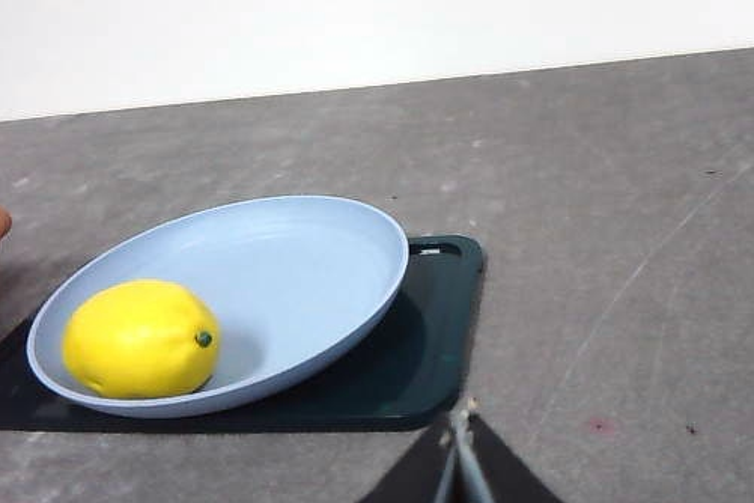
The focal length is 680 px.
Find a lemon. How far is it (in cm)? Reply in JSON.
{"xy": [142, 339], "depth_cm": 29.5}
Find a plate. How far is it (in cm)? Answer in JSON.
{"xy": [297, 274], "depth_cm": 40.5}
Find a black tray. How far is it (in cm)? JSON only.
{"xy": [401, 377], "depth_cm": 32.6}
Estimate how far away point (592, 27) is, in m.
0.692
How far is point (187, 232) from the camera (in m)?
0.429
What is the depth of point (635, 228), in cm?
42.2
